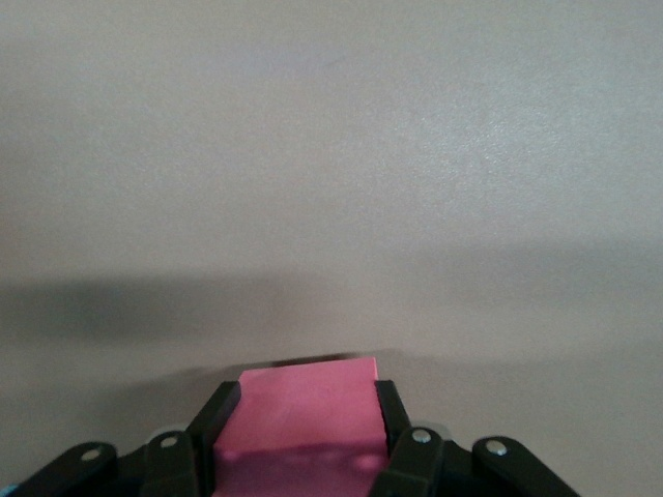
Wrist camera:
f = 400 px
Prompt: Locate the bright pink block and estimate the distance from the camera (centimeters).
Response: (297, 413), 13.3 cm

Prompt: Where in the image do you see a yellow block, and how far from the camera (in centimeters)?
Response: not in frame

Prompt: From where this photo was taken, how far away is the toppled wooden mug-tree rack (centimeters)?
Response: not in this picture

